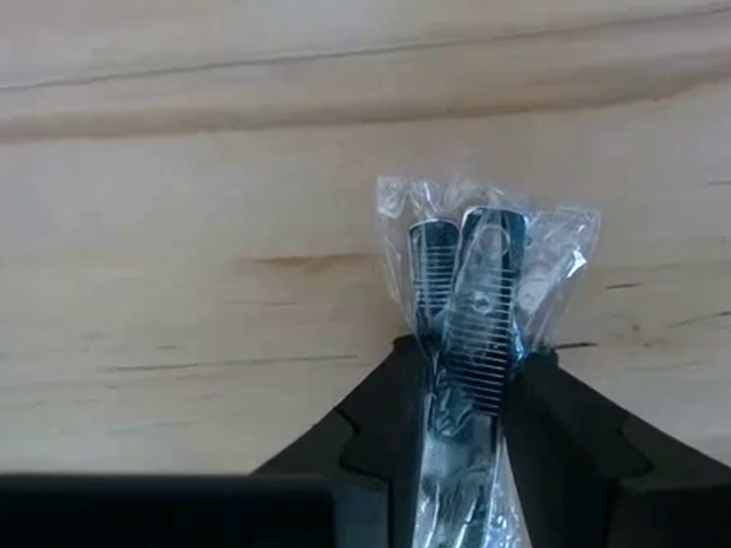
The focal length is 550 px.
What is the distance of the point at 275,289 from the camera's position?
3.75 inches

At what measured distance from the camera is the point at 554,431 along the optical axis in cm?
7.1

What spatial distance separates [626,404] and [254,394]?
69 mm

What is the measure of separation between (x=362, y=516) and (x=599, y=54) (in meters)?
0.070

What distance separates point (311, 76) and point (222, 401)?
0.200ft

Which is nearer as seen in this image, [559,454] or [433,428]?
[559,454]

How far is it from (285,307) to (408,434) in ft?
0.114

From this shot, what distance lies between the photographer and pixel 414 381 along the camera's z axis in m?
0.086

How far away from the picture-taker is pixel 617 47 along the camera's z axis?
0.248 ft

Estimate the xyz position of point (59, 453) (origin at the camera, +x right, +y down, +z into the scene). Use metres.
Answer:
(-0.061, 0.036, 0.113)

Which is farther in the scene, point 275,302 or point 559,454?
point 275,302

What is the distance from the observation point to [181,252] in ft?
0.311

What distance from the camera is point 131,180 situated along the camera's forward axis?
0.091m

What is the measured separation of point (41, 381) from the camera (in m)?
0.108

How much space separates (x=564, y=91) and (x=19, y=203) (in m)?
0.090

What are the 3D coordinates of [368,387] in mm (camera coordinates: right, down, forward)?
(1, 17, 82)

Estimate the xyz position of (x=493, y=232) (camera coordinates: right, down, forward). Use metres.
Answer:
(0.021, -0.007, 0.086)

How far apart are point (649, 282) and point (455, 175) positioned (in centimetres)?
3.8

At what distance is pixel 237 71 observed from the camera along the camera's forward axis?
0.083 m

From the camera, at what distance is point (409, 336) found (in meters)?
0.096
